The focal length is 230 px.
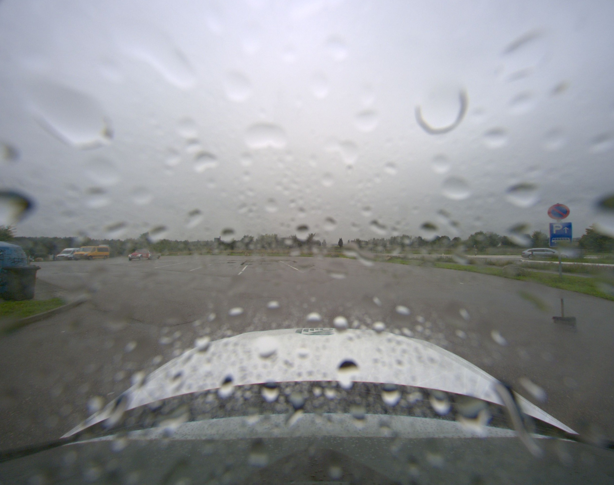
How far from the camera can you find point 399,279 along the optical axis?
10.0m

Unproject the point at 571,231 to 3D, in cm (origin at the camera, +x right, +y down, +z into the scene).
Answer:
(956, -34, 844)

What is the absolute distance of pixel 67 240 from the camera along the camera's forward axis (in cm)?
5375

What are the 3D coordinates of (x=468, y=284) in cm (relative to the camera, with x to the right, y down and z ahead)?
(563, 153, 823)

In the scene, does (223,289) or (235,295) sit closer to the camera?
(235,295)

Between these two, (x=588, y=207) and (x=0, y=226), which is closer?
(x=588, y=207)

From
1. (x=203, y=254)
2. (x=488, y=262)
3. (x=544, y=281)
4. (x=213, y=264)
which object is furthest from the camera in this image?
(x=203, y=254)

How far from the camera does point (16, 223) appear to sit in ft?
35.5

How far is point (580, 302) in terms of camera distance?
5582 mm

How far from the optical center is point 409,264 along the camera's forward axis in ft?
56.9

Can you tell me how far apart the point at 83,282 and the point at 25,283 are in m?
4.84

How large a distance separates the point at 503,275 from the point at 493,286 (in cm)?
284

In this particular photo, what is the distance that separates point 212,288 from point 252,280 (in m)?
2.30

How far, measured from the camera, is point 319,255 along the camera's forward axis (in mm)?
37509

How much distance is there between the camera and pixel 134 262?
102 feet

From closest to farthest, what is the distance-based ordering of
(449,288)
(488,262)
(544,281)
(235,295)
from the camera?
(235,295) → (449,288) → (544,281) → (488,262)

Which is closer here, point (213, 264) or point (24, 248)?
point (24, 248)

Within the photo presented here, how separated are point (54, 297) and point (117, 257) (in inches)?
3418

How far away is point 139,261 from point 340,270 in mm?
30599

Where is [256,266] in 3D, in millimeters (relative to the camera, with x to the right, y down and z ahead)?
(-4640, 2106, 19453)

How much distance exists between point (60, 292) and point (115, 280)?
361 centimetres

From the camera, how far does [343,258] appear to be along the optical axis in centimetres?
2799

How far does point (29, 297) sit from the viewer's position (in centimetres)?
635
